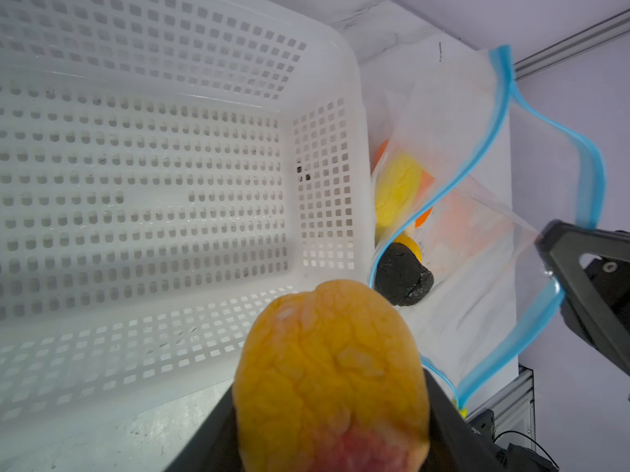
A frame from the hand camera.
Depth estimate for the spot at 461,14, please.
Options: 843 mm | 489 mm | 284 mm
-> 489 mm
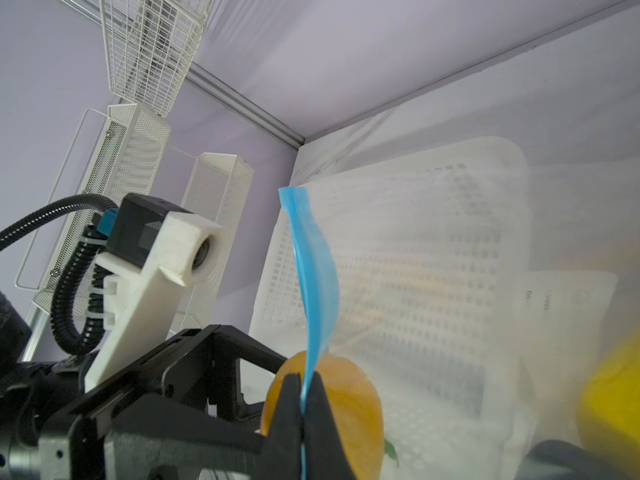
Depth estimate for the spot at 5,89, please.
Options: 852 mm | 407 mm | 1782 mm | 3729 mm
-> 407 mm
